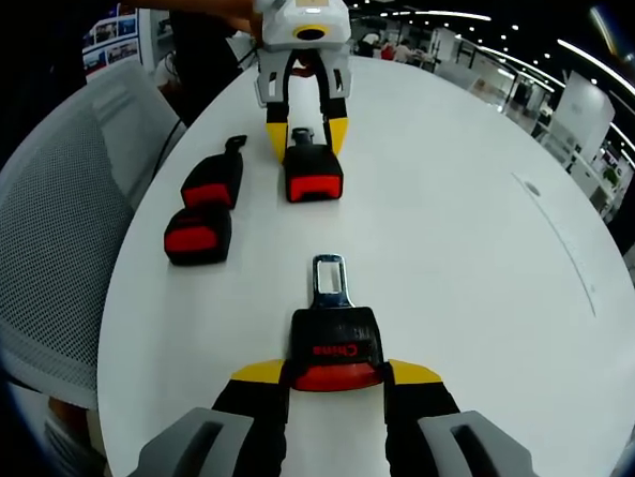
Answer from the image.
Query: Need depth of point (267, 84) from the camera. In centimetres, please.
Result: about 19.3 centimetres
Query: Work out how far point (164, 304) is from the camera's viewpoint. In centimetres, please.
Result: about 14.3 centimetres
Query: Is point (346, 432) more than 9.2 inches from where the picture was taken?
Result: nope
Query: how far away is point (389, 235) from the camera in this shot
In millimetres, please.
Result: about 190 millimetres
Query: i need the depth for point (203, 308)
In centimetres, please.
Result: about 14.4 centimetres
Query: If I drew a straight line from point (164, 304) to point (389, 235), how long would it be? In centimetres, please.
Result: about 19.5 centimetres
